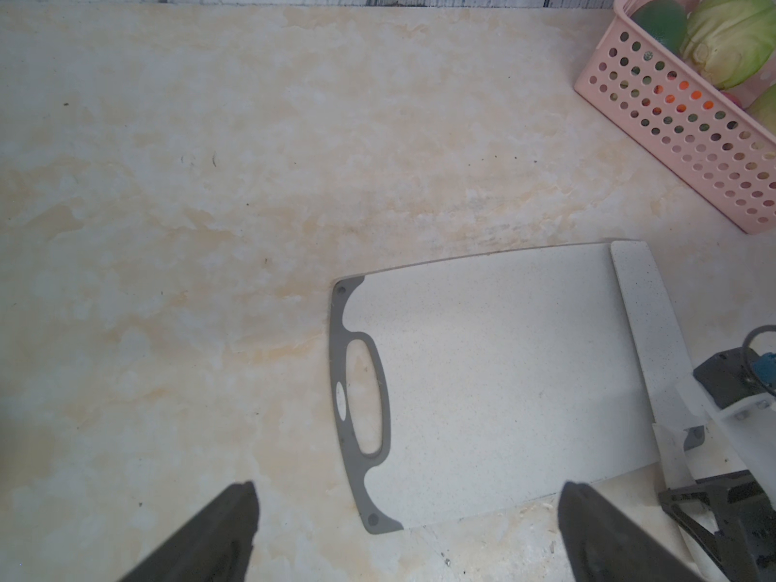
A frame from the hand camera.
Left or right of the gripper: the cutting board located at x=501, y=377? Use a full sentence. The lateral correction needed for the cutting board located at x=501, y=377 is to the right.
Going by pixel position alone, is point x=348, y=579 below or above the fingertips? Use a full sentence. In the image, point x=348, y=579 is below the fingertips.
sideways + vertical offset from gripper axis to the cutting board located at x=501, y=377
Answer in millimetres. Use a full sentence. To line the gripper up with the cutting board located at x=501, y=377 in its own frame, it should move 95 mm right and 99 mm down.
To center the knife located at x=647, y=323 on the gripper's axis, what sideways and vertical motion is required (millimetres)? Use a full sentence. The alignment correction needed for the knife located at x=647, y=323 in the end effector's frame is 251 mm right and 76 mm down.
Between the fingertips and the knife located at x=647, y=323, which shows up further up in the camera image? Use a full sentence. In the camera image, the knife located at x=647, y=323 appears further up.
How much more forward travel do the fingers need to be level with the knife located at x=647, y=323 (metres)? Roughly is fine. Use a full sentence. In the pointing direction, the distance still to close between the jaws and the knife located at x=647, y=323 is 0.21 m.
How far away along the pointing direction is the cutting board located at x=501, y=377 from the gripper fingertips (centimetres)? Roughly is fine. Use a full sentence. The approach-axis offset between the TCP and the cutting board located at x=501, y=377 is 17 cm.
